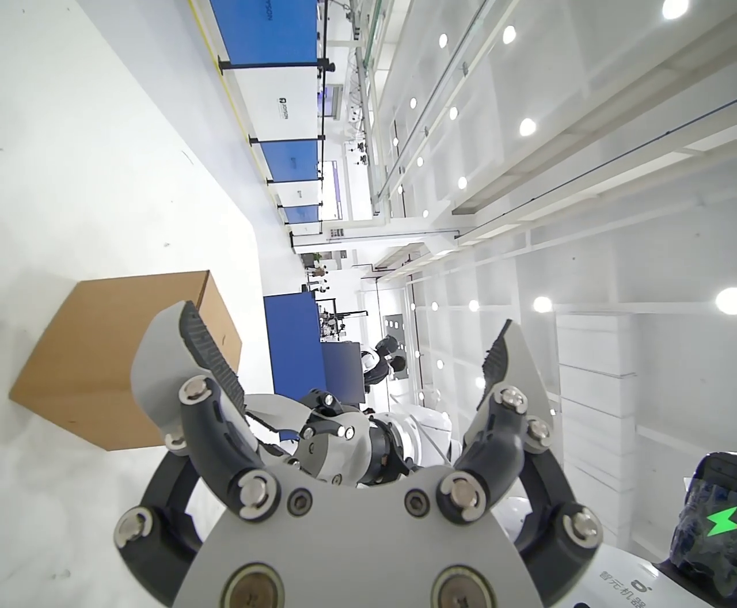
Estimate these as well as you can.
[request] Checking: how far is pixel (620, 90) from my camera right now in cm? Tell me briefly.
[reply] I'd say 267.8 centimetres.
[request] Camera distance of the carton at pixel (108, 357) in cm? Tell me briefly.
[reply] That's 12.6 centimetres.
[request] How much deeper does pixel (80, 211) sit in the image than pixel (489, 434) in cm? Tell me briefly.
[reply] Roughly 9.2 centimetres.
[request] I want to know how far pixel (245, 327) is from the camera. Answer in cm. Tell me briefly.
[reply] 52.5 centimetres.
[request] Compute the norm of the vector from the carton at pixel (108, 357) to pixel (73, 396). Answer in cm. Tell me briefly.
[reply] 2.4 centimetres
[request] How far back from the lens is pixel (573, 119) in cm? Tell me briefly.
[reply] The camera is 329.1 centimetres from pixel (573, 119).
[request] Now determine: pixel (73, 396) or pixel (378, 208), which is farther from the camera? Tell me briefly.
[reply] The more distant is pixel (378, 208).
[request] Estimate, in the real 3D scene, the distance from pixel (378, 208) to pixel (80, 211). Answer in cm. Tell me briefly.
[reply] Roughly 766.3 centimetres in a straight line.
